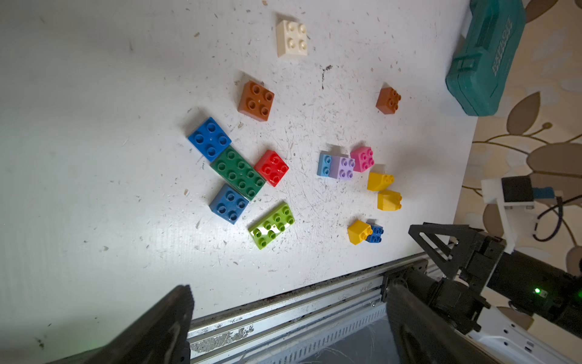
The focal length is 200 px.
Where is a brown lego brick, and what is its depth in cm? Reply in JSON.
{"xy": [257, 97], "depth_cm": 22.6}
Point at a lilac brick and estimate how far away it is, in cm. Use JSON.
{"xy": [342, 163], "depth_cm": 29.5}
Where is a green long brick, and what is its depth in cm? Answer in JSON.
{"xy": [231, 166], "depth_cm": 23.4}
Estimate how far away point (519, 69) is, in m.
0.58
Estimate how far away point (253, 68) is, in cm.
23.7
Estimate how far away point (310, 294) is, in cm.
35.0
